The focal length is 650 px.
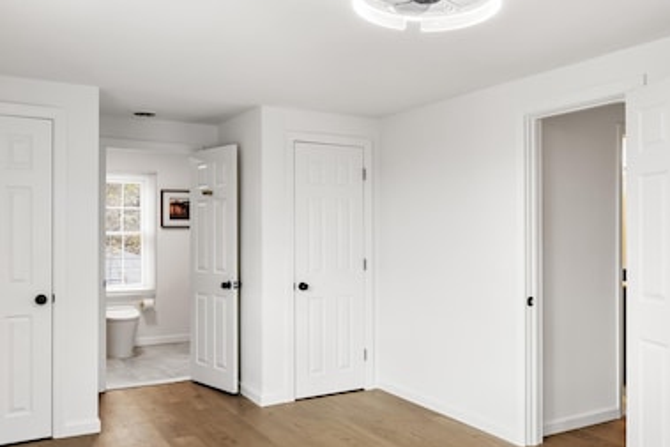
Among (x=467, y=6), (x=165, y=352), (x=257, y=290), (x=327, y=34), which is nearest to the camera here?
(x=467, y=6)

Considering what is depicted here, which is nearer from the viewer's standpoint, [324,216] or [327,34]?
[327,34]

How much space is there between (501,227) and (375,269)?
5.39 ft

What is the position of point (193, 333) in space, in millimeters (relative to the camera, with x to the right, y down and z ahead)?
(-1266, 998, 6070)

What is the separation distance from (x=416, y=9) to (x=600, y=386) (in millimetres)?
3172

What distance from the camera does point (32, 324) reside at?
447 centimetres

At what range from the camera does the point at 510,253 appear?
415 centimetres

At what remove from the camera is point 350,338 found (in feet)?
18.2

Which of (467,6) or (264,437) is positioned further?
(264,437)

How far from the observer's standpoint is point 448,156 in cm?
476

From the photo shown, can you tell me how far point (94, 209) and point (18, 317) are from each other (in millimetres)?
831

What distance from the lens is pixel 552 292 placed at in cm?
428

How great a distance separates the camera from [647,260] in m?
3.05

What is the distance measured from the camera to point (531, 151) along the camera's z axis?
13.2 ft

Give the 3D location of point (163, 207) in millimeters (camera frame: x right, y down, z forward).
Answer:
(-2049, -188, 8171)

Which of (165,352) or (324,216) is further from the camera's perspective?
(165,352)

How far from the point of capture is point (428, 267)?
16.4 ft

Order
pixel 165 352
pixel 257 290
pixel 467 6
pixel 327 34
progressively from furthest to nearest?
pixel 165 352 → pixel 257 290 → pixel 327 34 → pixel 467 6

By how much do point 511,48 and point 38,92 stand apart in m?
3.06

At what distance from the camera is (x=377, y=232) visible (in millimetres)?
5654

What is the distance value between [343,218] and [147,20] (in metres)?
2.71

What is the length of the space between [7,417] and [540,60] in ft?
13.1

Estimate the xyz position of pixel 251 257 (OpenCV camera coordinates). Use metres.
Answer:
(-0.65, 0.27, 5.32)
